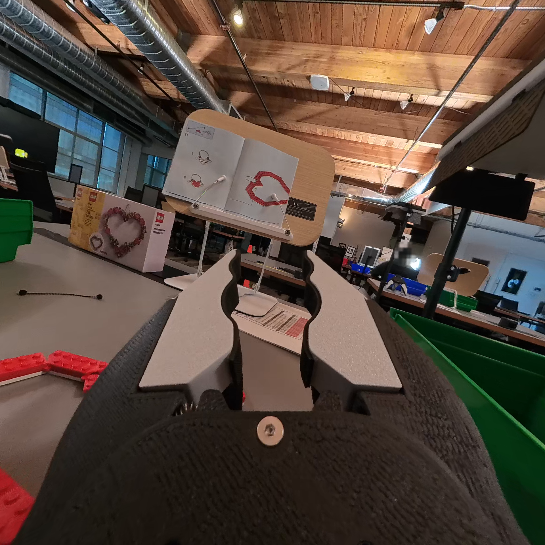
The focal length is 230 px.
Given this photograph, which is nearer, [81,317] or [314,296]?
[314,296]

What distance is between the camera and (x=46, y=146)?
15.677 feet

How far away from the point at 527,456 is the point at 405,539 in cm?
12.2

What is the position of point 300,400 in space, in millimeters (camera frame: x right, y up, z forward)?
(29, -134, 239)

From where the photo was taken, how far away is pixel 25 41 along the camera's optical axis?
3.668 m

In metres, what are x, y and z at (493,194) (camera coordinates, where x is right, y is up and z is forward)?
(0.435, 0.155, 0.451)

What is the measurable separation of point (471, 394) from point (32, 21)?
5880mm

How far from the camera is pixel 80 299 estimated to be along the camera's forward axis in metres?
0.312

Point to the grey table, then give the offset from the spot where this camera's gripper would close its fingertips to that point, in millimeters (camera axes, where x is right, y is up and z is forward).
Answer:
[73, 321], offset (-227, -70, 109)

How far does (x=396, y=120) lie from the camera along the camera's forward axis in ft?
12.678

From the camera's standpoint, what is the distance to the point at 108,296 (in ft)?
1.134

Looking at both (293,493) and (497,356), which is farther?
(497,356)

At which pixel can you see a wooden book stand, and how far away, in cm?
[312, 188], 51.2 cm

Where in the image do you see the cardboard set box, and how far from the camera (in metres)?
[123,233], 0.497 metres

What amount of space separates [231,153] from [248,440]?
52.8cm

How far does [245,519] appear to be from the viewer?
39 millimetres

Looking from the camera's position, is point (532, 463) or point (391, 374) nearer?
point (391, 374)

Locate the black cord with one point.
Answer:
(60, 294)

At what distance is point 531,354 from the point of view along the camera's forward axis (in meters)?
0.290

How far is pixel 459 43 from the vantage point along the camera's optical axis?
2.478 metres

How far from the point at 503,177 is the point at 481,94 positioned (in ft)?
11.189

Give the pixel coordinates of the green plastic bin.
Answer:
[477,383]

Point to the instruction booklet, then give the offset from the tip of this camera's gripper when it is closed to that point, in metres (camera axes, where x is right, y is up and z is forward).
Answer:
(233, 176), offset (-0.083, 0.189, 0.331)
